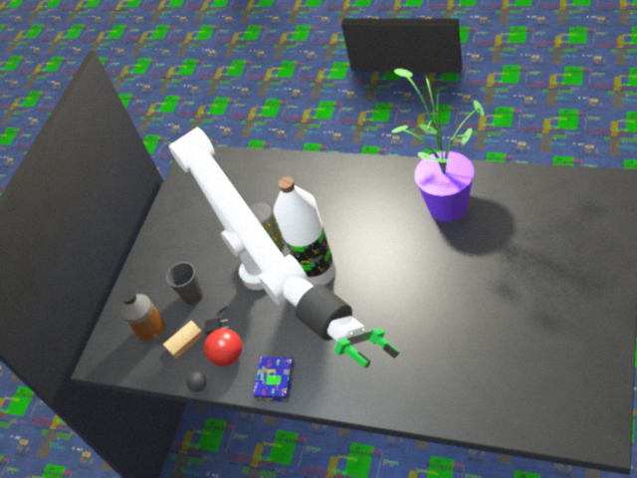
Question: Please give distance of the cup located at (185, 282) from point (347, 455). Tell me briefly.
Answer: As the crow flies, the cup located at (185, 282) to point (347, 455) is 0.9 meters.

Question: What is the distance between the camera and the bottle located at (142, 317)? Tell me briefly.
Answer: From where the picture was taken, the bottle located at (142, 317) is about 1.8 meters away.

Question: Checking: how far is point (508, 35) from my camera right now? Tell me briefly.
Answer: Measured from the camera, point (508, 35) is 3.4 meters away.

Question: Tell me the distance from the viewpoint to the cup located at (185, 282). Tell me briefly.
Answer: In camera coordinates, the cup located at (185, 282) has a depth of 1.9 meters.

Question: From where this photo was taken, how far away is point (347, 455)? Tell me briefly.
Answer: From where the picture was taken, point (347, 455) is about 2.5 meters away.

